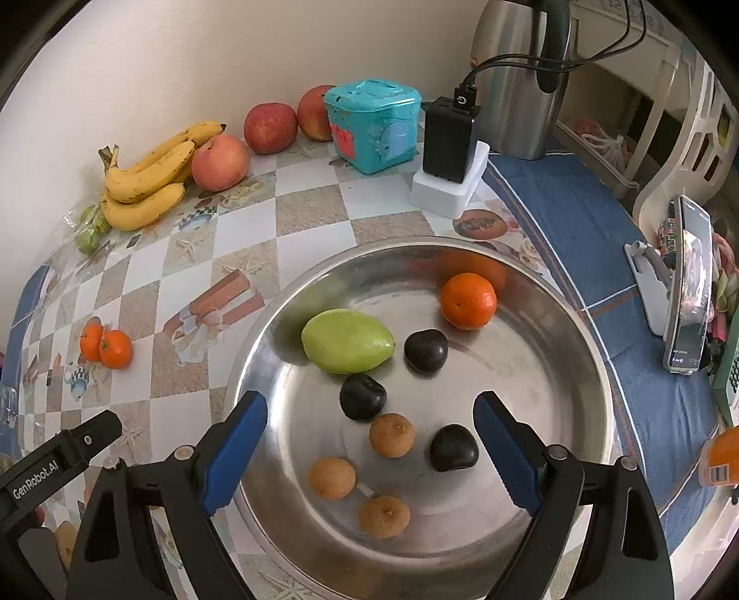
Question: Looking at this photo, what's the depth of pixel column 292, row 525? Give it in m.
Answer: 0.126

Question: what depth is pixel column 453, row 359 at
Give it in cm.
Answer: 18.1

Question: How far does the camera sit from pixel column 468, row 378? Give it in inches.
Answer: 6.8

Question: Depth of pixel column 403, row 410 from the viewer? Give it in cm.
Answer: 16.9

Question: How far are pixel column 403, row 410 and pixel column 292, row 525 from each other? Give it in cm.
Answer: 9.9

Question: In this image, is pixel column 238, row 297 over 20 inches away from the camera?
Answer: no

